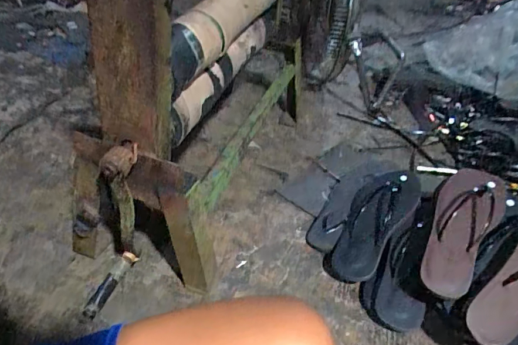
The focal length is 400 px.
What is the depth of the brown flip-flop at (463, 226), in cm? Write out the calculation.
Endpoints: (487, 172), (429, 291)
Real span: about 20.9 cm
Span in the image = sqrt((487 - 429)^2 + (291 - 172)^2) = 132 px
Distance from the camera = focal length * real span / span in the image = 400 * 20.9 / 132 = 63.3 cm
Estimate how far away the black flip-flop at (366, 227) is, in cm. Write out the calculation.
Endpoints: (407, 171), (338, 280)
Real span: about 23.9 cm
Span in the image = sqrt((407 - 338)^2 + (280 - 171)^2) = 129 px
Distance from the camera = focal length * real span / span in the image = 400 * 23.9 / 129 = 74.1 cm
